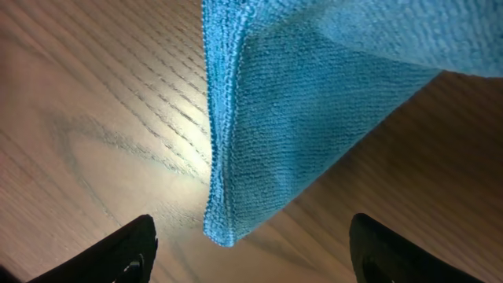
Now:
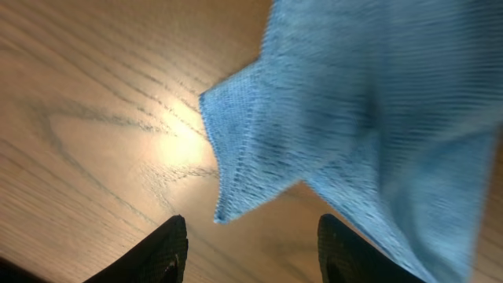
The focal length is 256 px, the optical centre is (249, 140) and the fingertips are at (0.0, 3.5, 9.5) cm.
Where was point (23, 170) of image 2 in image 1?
[32, 181]
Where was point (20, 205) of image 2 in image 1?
[22, 214]
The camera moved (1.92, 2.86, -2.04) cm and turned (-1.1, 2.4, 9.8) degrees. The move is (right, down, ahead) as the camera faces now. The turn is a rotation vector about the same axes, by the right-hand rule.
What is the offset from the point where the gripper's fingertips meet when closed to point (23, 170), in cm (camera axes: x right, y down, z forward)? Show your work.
Same point in image 1: (32, 181)
Lens distortion: small
With the camera's turn undone = (32, 181) rotated by (1.1, -2.4, -9.8) degrees = (24, 216)
Parallax in y = 216 - 170 = 46 px
Pixels from centre = 216 - 140 = 76 px
Depth = (focal length * move down - pixels from centre * move ahead) / parallax = (256 * 2.86 - 76 * (-2.04)) / 46 = (732.16 - (-155.04)) / 46 = 887.2 / 46 = 19.3 cm
Right of the camera: about -17.3 cm
Down from the camera: about 2.3 cm
From the fingertips = (right, down, depth) - fingertips = (-17.3, 2.3, 19.3) - (0.0, 3.5, 9.5) = (-17.3, -1.2, 9.8) cm
Would closing now pinch that exact spot? no
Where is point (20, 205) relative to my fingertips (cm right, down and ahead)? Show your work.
Same point in image 1: (22, 214)
Lens distortion: small
With the camera's turn undone = (22, 214) rotated by (1.1, -2.4, -9.8) degrees = (20, 251)
Parallax in y = 251 - 205 = 46 px
Pixels from centre = 251 - 140 = 111 px
Depth = (focal length * move down - pixels from centre * move ahead) / parallax = (256 * 2.86 - 111 * (-2.04)) / 46 = (732.16 - (-226.44)) / 46 = 958.6 / 46 = 20.8 cm
Right of the camera: about -18.8 cm
Down from the camera: about 5.4 cm
From the fingertips = (right, down, depth) - fingertips = (-18.8, 5.4, 20.8) - (0.0, 3.5, 9.5) = (-18.8, 1.9, 11.3) cm
Would closing now pinch that exact spot? no
